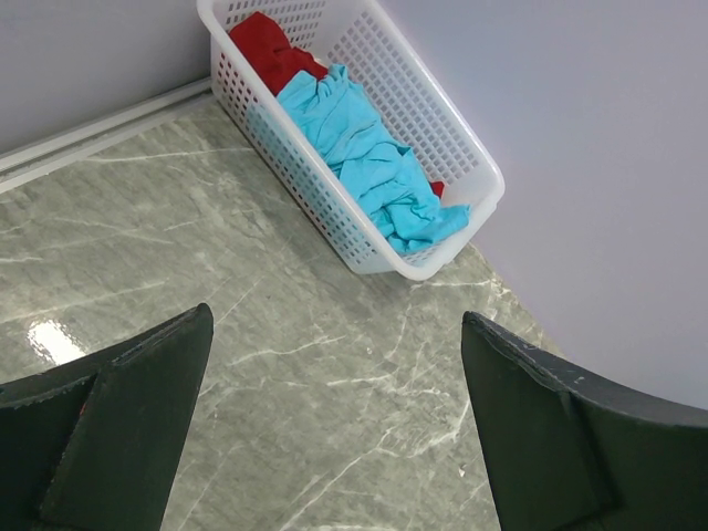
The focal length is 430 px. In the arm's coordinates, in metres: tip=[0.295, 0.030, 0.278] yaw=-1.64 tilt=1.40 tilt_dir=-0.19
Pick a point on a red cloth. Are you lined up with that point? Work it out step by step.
Red cloth: pixel (259, 38)
Where the gripper would land if lowered straight down: (154, 414)
Offset right in the picture ≈ 0.005 m
Offset up in the picture ≈ 0.367 m
Picture right, in the arm's axes = (cos(yaw), sin(yaw)) = (cos(-1.64), sin(-1.64)) = (-0.069, -0.998)
Picture up, in the arm's axes = (-sin(yaw), cos(yaw)) = (0.998, -0.069)
Move = offset right × picture right + offset up × picture up = 0.005 × (-0.069, -0.998) + 0.367 × (0.998, -0.069) = (0.366, -0.030) m
New position = tip + move = (0.295, 0.030) + (0.366, -0.030) = (0.661, 0.000) m
Distance to move = √(0.366² + (-0.030)²) = 0.367 m
Lined up (within 0.02 m)? 0.367 ≥ 0.02, so no
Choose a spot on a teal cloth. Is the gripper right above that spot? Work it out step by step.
Teal cloth: pixel (377, 168)
Where the gripper would land if lowered straight down: (154, 414)
Offset right in the picture ≈ 0.170 m
Offset up in the picture ≈ 0.283 m
Picture right, in the arm's axes = (cos(yaw), sin(yaw)) = (cos(-1.64), sin(-1.64)) = (-0.069, -0.998)
Picture up, in the arm's axes = (-sin(yaw), cos(yaw)) = (0.998, -0.069)
Move = offset right × picture right + offset up × picture up = 0.170 × (-0.069, -0.998) + 0.283 × (0.998, -0.069) = (0.271, -0.189) m
New position = tip + move = (0.295, 0.030) + (0.271, -0.189) = (0.566, -0.159) m
Distance to move = √(0.271² + (-0.189)²) = 0.330 m
Lined up (within 0.02 m)? 0.330 ≥ 0.02, so no
